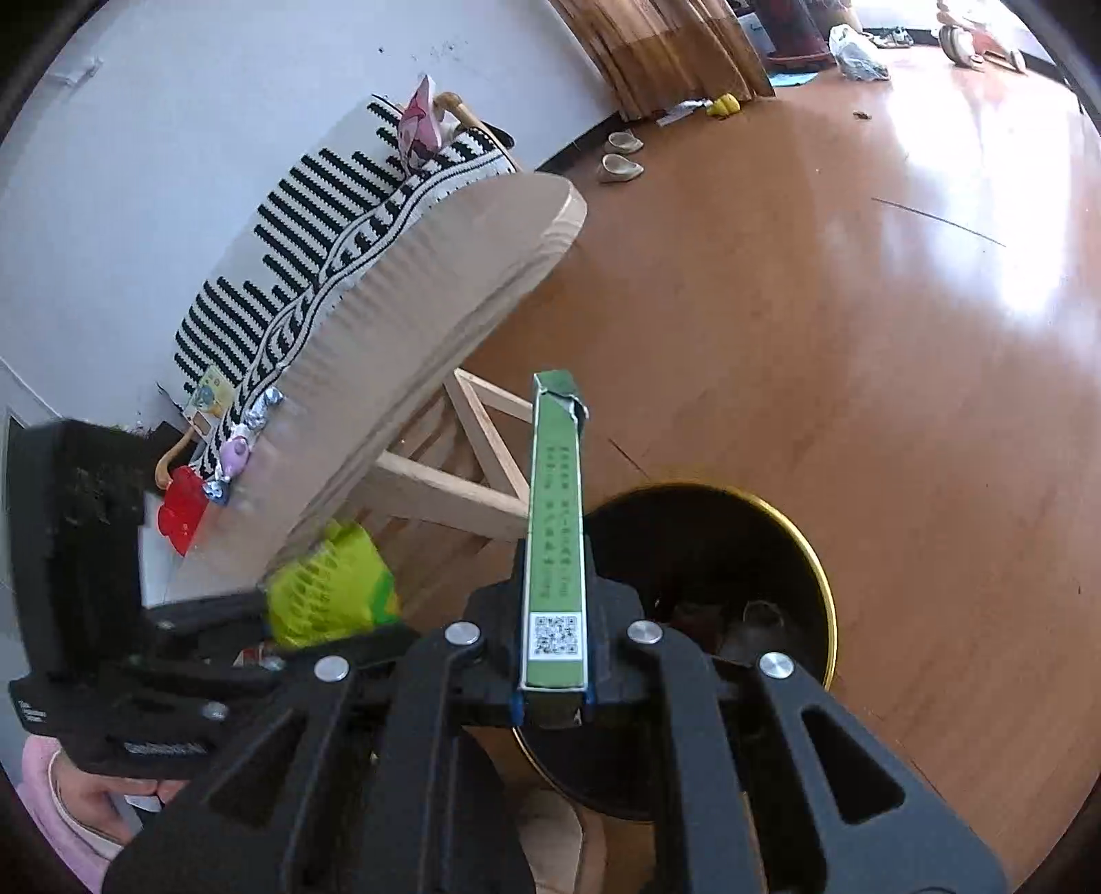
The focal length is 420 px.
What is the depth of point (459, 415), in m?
0.592
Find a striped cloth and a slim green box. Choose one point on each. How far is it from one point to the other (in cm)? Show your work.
Striped cloth: pixel (331, 226), depth ≈ 130.8 cm
Slim green box: pixel (554, 523), depth ≈ 10.8 cm
Difference in the image plane ≈ 123.8 cm
Depth difference = 130.8 − 10.8 = 120.0 cm
Total distance = √(difference in the image plane² + depth difference²) = √(123.8² + 120.0²) = 172.4 cm
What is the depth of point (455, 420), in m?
0.599
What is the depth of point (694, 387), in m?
0.713
